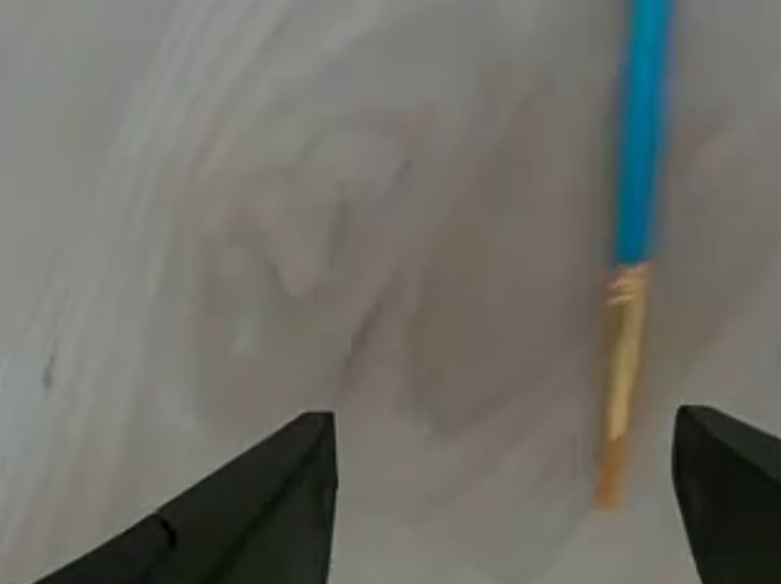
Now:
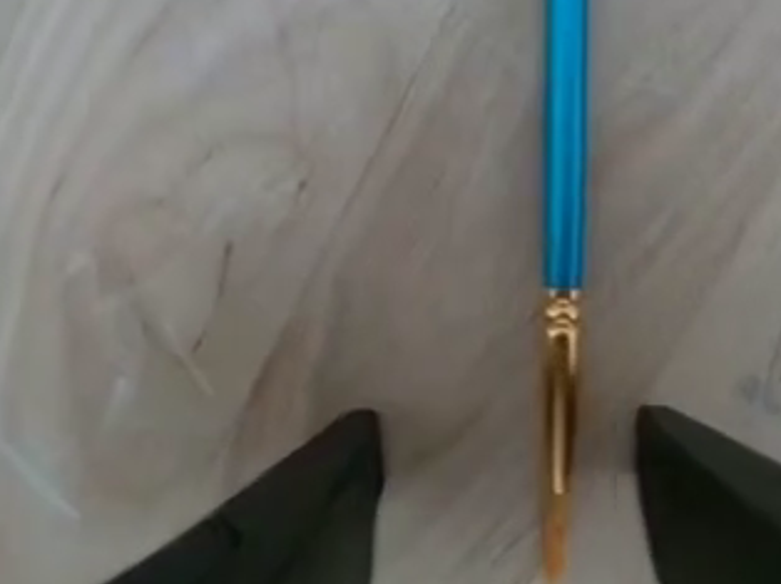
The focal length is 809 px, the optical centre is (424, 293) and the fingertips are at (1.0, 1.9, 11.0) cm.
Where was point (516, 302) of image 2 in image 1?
[591, 269]
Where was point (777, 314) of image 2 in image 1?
out of view
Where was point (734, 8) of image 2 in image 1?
out of view
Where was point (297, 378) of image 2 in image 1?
[396, 325]
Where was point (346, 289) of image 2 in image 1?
[441, 252]
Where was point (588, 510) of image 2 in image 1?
[641, 452]
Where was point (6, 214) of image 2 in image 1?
[158, 184]
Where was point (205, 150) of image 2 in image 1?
[326, 127]
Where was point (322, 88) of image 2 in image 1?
[429, 77]
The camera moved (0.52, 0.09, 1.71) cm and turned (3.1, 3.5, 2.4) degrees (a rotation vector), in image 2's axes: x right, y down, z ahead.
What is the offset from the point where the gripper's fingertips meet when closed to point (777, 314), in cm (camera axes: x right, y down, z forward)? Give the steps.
Match in image 1: out of view, so can't triangulate
Depth by eye ≈ 10.8 cm
Right of the camera = (x − centre x) × depth / focal length = (777 − 424) × 10.8 / 809 = 4.7 cm
Down from the camera = (y − centre y) × depth / focal length = (314 − 293) × 10.8 / 809 = 0.3 cm
From the fingertips = (right, down, depth) − fingertips = (4.7, 0.3, 10.8) − (1.0, 1.9, 11.0) = (3.7, -1.6, -0.2) cm
Is that point where the fingertips would close? maybe
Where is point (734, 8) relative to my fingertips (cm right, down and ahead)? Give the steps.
Match in image 1: out of view, so can't triangulate
Depth by eye ≈ 9.8 cm
Right of the camera = (x − centre x) × depth / focal length = (734 − 424) × 9.8 / 809 = 3.8 cm
Down from the camera = (y − centre y) × depth / focal length = (8 − 293) × 9.8 / 809 = -3.5 cm
From the fingertips = (right, down, depth) − fingertips = (3.8, -3.5, 9.8) − (1.0, 1.9, 11.0) = (2.8, -5.4, -1.2) cm
Is that point where the fingertips would close? no
